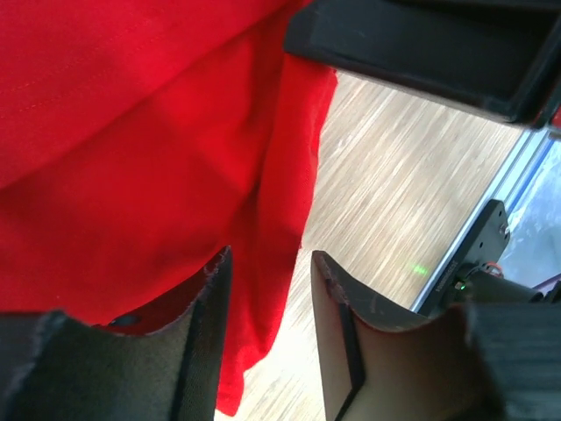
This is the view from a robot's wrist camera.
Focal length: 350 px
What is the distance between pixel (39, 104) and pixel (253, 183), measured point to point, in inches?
3.4
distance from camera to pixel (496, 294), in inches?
11.2
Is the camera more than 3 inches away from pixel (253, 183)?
yes
